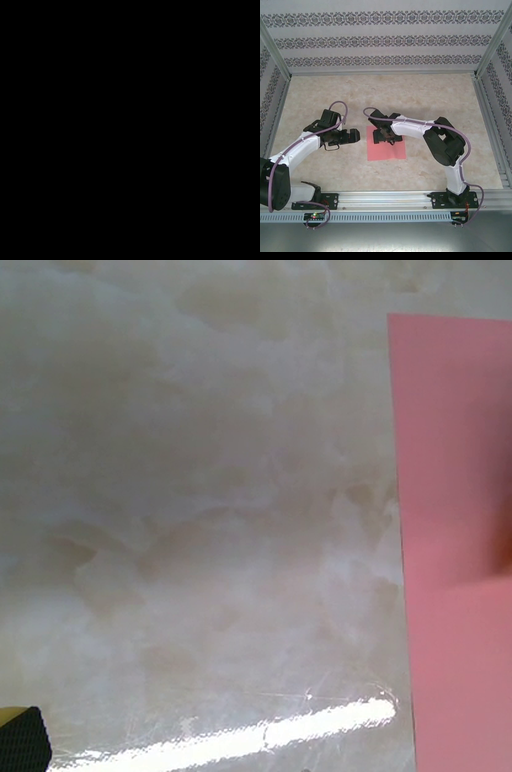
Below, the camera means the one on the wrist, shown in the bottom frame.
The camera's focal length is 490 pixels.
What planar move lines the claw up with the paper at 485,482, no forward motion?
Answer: You'd go 8.1 cm to the right and 1.5 cm up.
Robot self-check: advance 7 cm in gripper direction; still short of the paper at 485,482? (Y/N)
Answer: Y
